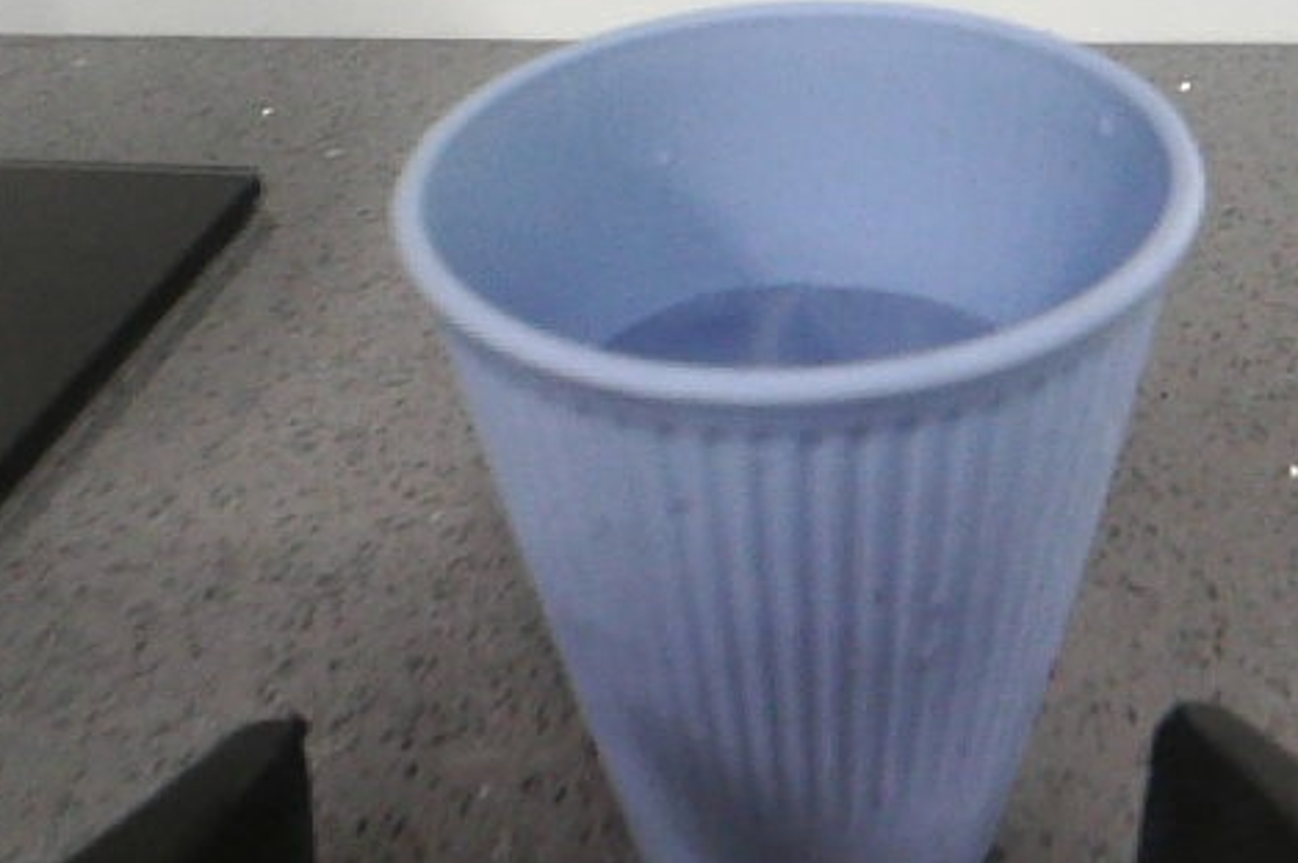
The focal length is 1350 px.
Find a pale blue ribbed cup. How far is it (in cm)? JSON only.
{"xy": [873, 236], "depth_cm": 18.6}
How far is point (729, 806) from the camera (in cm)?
16.1
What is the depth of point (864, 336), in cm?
18.6
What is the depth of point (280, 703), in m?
0.23
